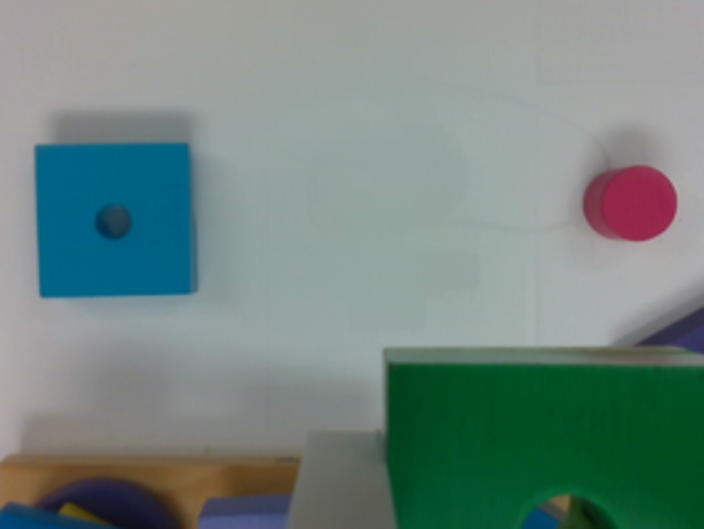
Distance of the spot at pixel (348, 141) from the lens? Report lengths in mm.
365 mm
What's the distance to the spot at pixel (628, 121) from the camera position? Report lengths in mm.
367 mm
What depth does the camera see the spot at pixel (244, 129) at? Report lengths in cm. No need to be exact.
36 cm
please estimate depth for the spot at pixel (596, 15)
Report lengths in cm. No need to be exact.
36 cm
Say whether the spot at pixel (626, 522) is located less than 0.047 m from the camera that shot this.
No
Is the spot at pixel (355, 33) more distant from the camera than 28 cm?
Yes
